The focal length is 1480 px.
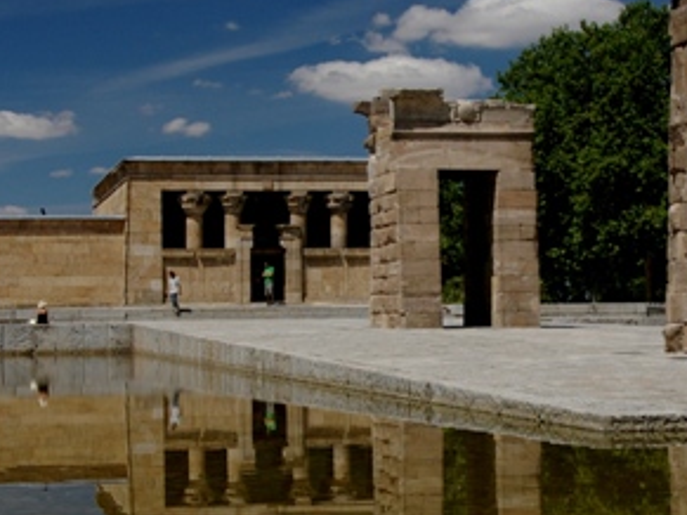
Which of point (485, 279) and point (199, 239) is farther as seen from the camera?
point (199, 239)

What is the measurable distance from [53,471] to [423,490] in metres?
2.63

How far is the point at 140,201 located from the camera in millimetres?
50841

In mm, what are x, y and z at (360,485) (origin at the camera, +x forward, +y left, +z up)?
(7564, -83, -1159)

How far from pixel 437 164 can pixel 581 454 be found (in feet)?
64.1

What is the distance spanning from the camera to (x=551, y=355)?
1677cm

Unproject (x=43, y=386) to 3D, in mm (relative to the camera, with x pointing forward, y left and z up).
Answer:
(19620, 3990, -1712)

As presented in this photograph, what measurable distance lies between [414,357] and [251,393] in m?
2.06

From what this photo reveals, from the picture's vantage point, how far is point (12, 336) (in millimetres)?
32644

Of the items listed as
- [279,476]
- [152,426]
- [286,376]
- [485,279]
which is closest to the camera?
[279,476]

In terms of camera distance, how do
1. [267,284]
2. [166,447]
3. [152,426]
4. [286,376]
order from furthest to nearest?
[267,284] → [286,376] → [152,426] → [166,447]

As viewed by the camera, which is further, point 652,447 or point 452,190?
point 452,190

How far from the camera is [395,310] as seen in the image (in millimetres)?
28296

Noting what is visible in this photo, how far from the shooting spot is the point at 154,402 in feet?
48.9

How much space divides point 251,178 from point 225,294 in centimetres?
444

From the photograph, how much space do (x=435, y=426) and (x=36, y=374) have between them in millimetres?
14150

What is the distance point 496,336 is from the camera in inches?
914

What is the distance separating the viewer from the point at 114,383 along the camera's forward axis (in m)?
19.6

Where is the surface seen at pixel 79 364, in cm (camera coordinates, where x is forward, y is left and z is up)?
(2702, 484, -197)

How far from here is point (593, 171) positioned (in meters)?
48.0

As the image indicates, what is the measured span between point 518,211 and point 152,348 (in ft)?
24.9

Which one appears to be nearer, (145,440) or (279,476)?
(279,476)

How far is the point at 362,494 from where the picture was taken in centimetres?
722
